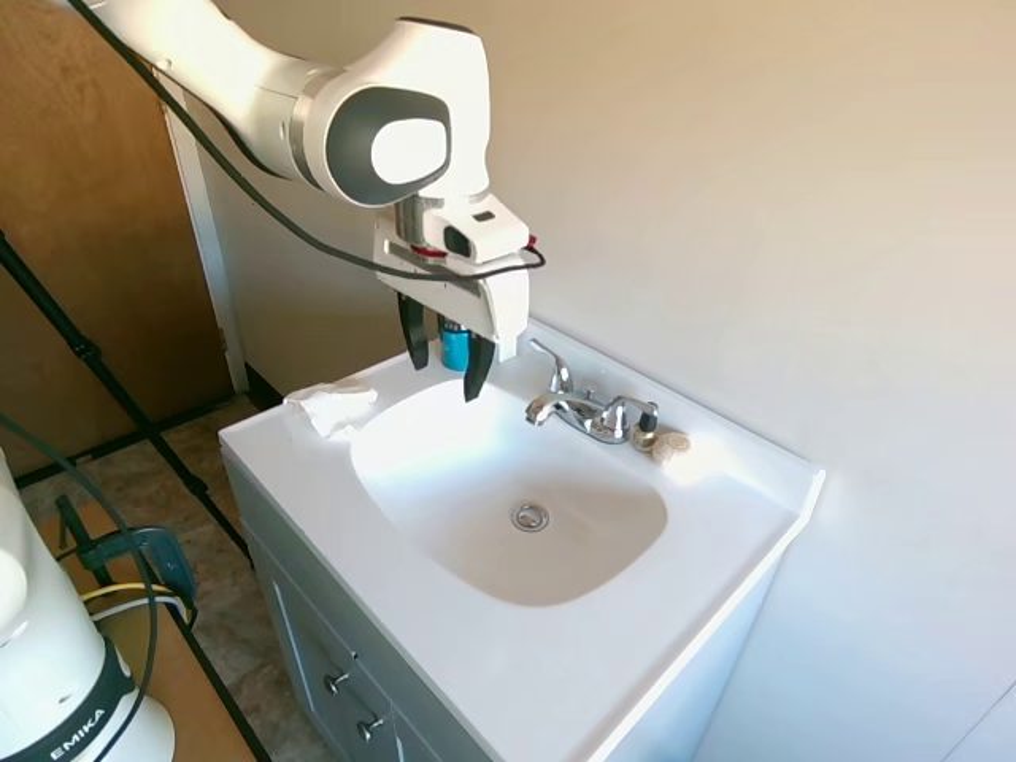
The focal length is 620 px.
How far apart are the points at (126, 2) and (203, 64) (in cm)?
9.3
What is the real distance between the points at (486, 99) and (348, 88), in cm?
12.8
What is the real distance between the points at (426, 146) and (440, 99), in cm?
4.0
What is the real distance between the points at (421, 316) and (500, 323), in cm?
15.0
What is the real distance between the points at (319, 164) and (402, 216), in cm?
11.5
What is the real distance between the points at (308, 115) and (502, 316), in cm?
22.0
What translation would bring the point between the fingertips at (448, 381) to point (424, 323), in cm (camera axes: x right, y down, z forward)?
-2.5, -6.5, -0.7
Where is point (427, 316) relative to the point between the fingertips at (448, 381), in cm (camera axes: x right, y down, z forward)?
-2.2, -7.1, -0.8
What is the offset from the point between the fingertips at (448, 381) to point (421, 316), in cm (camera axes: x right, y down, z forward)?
-2.8, -7.1, -1.5
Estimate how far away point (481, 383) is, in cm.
65.1
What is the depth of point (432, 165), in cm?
47.9
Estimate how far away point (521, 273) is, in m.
0.556
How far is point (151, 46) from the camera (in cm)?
41.4
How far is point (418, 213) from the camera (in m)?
0.544
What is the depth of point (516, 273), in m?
0.552
